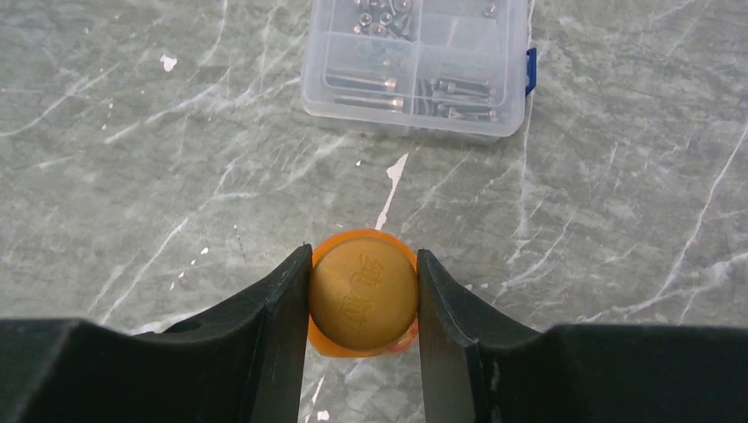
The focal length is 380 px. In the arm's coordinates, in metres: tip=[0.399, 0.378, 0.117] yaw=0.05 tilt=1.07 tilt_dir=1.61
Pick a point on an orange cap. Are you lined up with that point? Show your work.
Orange cap: pixel (364, 281)
Going straight down, the gripper lands at: (366, 257)
Offset right in the picture: about 0.000 m
Offset up in the picture: about -0.009 m
Picture right, in the arm's axes = (cos(yaw), sin(yaw)) = (cos(0.05), sin(0.05)) = (0.999, 0.050)
Picture up, in the arm's axes = (-sin(yaw), cos(yaw)) = (-0.050, 0.999)
Move = offset right * picture right + offset up * picture up = 0.000 * (0.999, 0.050) + (-0.009) * (-0.050, 0.999) = (0.000, -0.009) m
New position = tip + move = (0.399, 0.378) + (0.000, -0.009) = (0.399, 0.369) m
Length of the move = sqrt(0.000^2 + (-0.009)^2) = 0.009 m
Lined up (within 0.02 m)? 0.009 < 0.02, so yes
